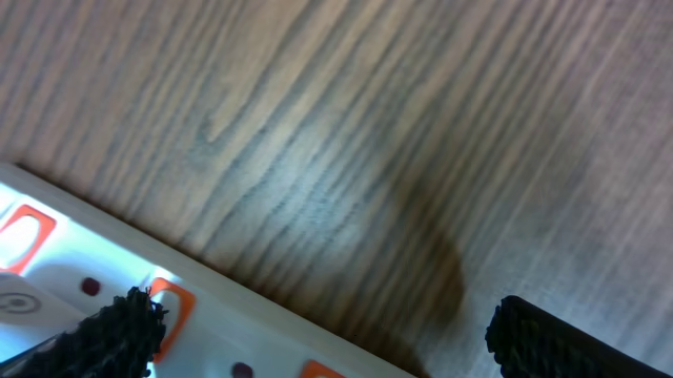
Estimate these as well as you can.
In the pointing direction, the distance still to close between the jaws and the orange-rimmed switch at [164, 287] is 12 mm.
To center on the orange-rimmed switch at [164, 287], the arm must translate left.
